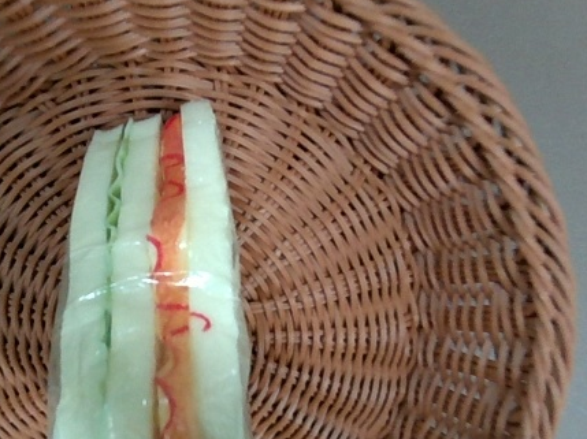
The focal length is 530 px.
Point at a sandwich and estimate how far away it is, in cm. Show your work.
Position in the image: (153, 364)
Opposite edges: (54, 348), (248, 348)
Apparent size = 248 - 54 = 194 px
Actual size ~ 5.7 cm
Depth = focal length * actual size / apparent size = 530 * 5.7 / 194 = 15.6 cm
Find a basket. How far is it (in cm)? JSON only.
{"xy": [426, 212], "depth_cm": 20.9}
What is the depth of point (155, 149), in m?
0.176
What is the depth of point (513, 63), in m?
0.226
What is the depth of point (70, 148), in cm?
21.0
